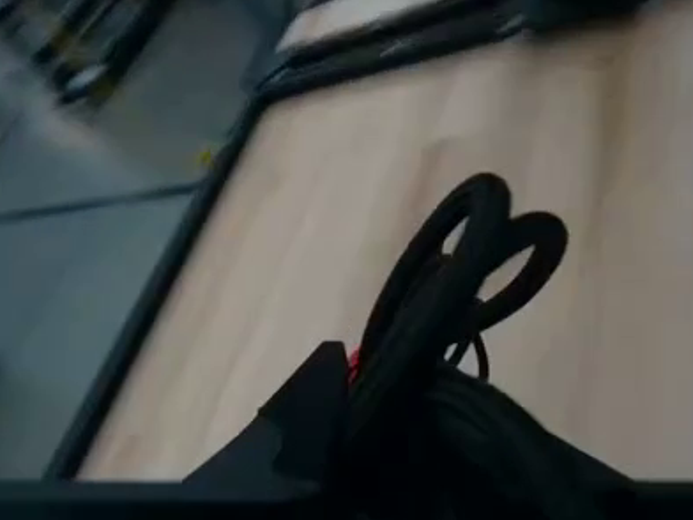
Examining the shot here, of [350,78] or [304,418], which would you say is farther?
[350,78]

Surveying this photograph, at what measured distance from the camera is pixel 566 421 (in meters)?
0.306

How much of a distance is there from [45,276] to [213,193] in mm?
2704

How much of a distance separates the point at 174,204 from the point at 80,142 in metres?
1.553

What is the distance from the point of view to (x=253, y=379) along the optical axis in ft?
1.456

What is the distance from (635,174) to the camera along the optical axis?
0.377 meters

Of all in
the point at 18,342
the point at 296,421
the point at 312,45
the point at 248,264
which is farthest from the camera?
the point at 18,342

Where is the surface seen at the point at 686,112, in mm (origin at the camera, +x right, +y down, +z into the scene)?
(224, -97, 385)

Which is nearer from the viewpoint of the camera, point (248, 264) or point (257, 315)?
point (257, 315)

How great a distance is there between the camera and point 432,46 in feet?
1.877

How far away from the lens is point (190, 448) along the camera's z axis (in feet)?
1.424

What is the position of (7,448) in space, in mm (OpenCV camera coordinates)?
(-1363, 757, 2217)

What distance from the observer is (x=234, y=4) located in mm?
2901

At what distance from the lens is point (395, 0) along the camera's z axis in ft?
2.192

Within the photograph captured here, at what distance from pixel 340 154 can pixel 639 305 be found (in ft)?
1.045

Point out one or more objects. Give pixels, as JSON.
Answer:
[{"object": "black cable", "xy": [464, 290]}]

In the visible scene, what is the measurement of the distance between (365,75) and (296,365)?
0.344 meters

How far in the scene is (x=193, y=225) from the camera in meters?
0.618
